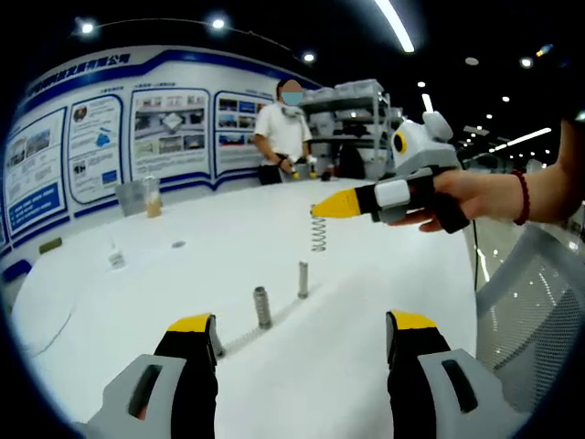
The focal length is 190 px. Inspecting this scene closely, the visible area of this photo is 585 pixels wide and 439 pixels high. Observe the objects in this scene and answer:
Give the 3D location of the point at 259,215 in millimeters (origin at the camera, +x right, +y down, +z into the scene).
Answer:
(-131, -30, 655)

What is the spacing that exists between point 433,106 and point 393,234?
5.138 m

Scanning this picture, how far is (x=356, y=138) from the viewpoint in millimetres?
2103

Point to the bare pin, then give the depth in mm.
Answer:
[302, 279], 255 mm

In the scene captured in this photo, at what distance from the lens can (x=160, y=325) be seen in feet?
0.606

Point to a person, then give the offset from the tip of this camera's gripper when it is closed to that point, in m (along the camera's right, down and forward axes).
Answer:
(284, 128), offset (-0.113, -0.892, 1.429)

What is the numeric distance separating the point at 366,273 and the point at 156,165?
2.155 meters

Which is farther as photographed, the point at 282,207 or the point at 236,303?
the point at 282,207

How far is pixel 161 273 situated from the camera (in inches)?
11.77

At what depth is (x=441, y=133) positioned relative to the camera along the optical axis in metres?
0.154

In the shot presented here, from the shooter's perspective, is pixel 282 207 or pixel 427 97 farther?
pixel 427 97

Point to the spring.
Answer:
[319, 234]

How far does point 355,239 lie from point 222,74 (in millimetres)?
2539

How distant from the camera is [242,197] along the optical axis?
38.27 inches

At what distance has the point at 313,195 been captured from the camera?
999 mm

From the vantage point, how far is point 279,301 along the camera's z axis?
25.7 centimetres

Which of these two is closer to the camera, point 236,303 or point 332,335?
point 332,335

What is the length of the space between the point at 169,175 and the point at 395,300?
87.81 inches

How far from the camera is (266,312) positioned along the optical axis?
204 millimetres

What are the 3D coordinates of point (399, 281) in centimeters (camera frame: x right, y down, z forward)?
(17.4, 9.7, 28.6)
